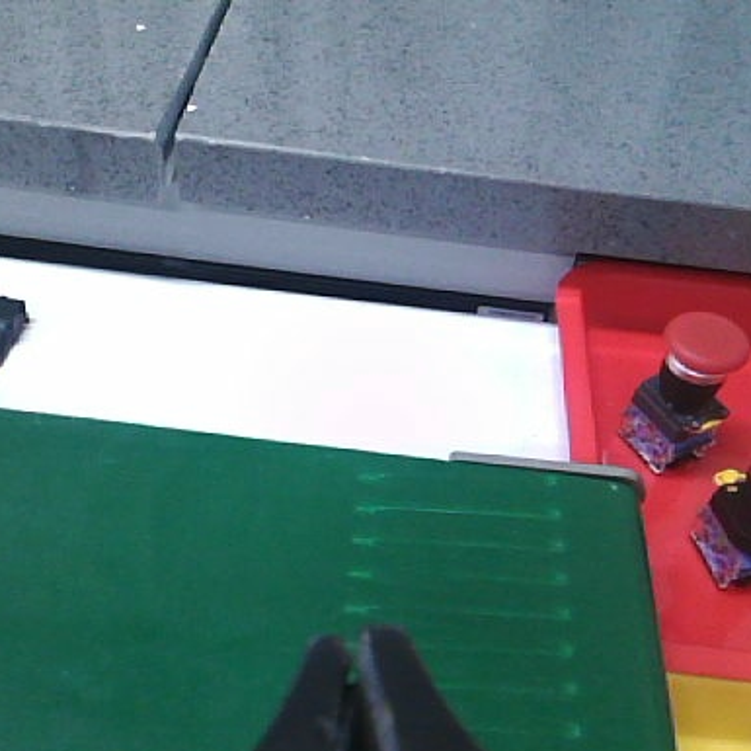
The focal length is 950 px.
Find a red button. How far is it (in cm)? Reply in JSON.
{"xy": [711, 346], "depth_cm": 43.0}
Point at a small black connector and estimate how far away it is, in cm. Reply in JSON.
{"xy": [4, 316], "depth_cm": 50.9}
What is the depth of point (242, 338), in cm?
53.0
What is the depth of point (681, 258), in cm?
50.4
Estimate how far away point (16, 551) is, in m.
0.346
